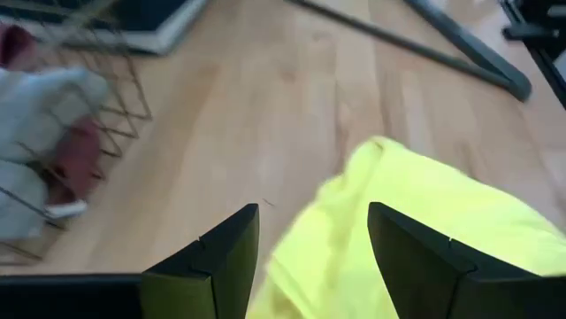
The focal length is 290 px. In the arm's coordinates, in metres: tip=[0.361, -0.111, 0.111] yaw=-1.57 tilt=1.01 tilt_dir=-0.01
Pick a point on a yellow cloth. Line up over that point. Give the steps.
Yellow cloth: pixel (424, 204)
Going straight down, the gripper lands at: (301, 270)
Gap right in the picture ≈ 0.077 m
Gap up in the picture ≈ 0.036 m
Picture right, in the arm's axes = (cos(yaw), sin(yaw)) = (cos(-1.57), sin(-1.57)) = (0.001, -1.000)
Picture up, in the arm's axes = (-sin(yaw), cos(yaw)) = (1.000, 0.001)
Move = gap right · picture right + gap up · picture up = 0.077 · (0.001, -1.000) + 0.036 · (1.000, 0.001) = (0.036, -0.077) m
Goal = tip + move = (0.361, -0.111) + (0.036, -0.077) = (0.397, -0.188) m
Distance to move = √(0.036² + (-0.077)²) = 0.085 m
Lined up before the move (within 0.02 m)? 0.085 ≥ 0.02, so no
